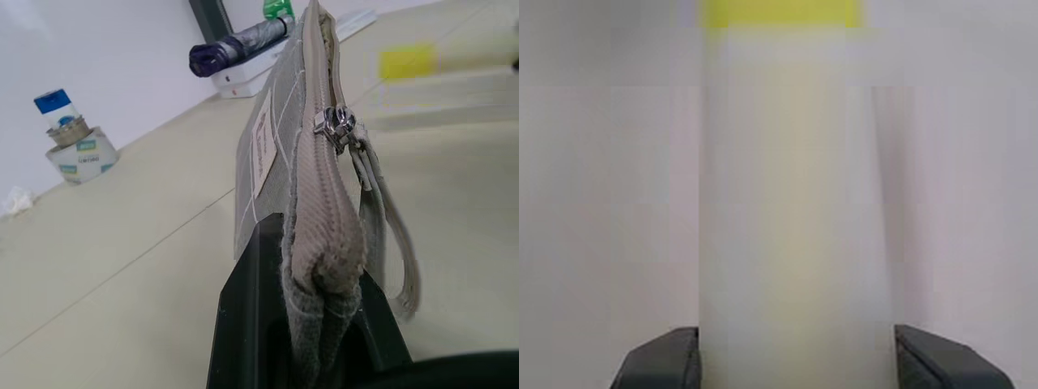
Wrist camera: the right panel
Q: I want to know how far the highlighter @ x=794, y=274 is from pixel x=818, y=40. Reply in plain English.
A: The segment joining the highlighter @ x=794, y=274 and pixel x=818, y=40 has a length of 0.036 metres.
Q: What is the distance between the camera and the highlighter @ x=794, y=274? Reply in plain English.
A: Measured from the camera, the highlighter @ x=794, y=274 is 0.089 metres away.
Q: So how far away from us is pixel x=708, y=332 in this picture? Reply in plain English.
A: The distance from the camera to pixel x=708, y=332 is 0.084 metres.
